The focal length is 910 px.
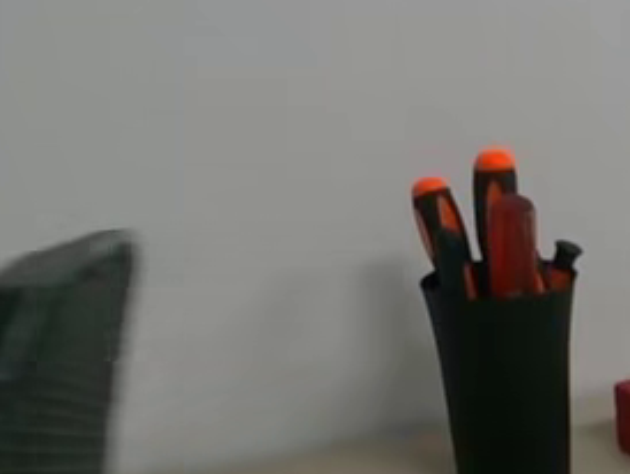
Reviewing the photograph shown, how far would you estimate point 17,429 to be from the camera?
0.070m

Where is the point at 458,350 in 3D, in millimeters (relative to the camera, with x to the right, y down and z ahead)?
(74, 58, 472)

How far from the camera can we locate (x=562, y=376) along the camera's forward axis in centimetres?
47.9

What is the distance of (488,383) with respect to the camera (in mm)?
470

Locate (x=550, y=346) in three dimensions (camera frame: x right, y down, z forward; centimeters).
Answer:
(12.1, 5.6, 47.0)

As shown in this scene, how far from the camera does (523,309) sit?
18.10 inches

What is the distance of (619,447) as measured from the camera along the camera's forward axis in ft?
1.736

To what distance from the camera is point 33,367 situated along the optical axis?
0.073m

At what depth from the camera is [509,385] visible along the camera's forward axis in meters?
0.468

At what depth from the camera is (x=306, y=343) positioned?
56.2 cm

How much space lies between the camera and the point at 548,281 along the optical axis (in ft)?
1.568
